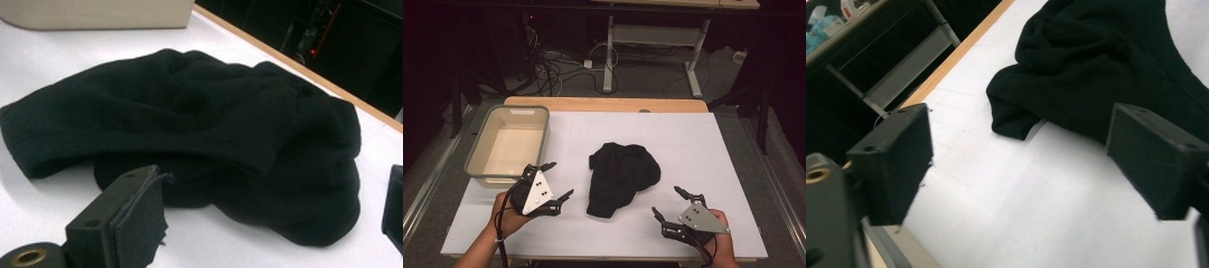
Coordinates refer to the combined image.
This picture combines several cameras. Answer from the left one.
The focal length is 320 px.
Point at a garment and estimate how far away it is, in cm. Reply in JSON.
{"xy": [195, 123], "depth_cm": 19.6}
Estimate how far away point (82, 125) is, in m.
0.187
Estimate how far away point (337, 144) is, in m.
0.204
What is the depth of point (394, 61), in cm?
145.2
